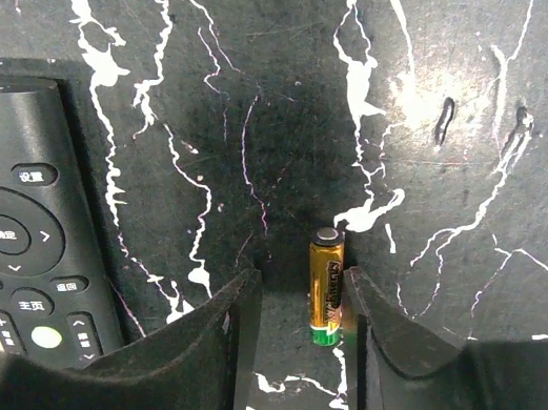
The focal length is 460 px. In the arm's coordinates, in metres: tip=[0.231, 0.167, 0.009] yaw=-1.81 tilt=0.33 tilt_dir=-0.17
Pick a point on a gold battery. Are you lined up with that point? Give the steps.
Gold battery: pixel (328, 240)
Spot straight below the gripper: (297, 274)
Error right in the picture ≈ 0.009 m
Error up in the picture ≈ 0.017 m
Picture right, in the arm's axes = (cos(yaw), sin(yaw)) = (cos(-1.81), sin(-1.81)) = (-0.237, -0.972)
Picture up, in the arm's axes = (-sin(yaw), cos(yaw)) = (0.972, -0.237)
Move = error right × picture right + error up × picture up = 0.009 × (-0.237, -0.972) + 0.017 × (0.972, -0.237) = (0.014, -0.013) m
Goal = tip + move = (0.231, 0.167) + (0.014, -0.013) = (0.245, 0.154) m
Distance to move = √(0.014² + (-0.013)²) = 0.019 m
Lined up (within 0.02 m)? 0.019 < 0.02, so yes
